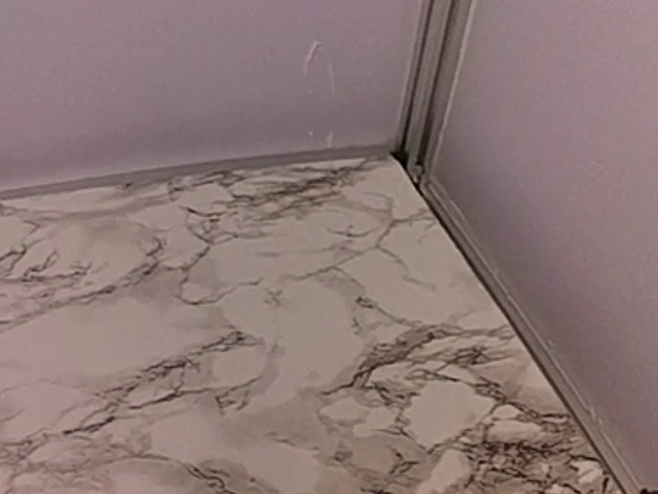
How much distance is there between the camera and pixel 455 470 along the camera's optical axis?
12.22 inches

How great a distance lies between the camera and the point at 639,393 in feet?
1.11

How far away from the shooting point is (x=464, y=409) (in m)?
0.34

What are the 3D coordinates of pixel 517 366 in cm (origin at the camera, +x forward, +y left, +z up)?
(36.9, -12.0, -7.7)

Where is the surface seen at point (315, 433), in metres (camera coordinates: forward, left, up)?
(0.321, 0.008, -0.102)

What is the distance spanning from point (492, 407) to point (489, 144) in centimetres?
23.1

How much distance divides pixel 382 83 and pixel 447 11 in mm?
90

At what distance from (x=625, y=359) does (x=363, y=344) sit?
0.560 feet

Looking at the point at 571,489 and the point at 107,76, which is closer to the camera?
the point at 571,489

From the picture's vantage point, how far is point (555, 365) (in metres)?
0.38

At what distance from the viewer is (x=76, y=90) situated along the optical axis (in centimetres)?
44.3

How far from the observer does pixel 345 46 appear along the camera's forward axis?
498mm

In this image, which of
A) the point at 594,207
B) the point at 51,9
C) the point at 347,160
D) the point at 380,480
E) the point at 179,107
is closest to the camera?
the point at 380,480

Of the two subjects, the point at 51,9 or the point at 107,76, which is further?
the point at 107,76

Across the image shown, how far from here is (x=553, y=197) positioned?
0.41m

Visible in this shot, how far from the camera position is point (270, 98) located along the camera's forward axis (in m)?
0.51

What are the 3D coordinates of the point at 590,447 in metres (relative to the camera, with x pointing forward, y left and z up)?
(0.326, -0.156, -0.121)

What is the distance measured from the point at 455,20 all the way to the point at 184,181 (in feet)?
0.87

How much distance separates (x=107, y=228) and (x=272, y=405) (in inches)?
7.62

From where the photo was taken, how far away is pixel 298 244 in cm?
43.9

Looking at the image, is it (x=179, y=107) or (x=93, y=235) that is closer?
(x=93, y=235)

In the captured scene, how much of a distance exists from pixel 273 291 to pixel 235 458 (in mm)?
126

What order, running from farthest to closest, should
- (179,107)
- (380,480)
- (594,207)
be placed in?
(179,107) → (594,207) → (380,480)
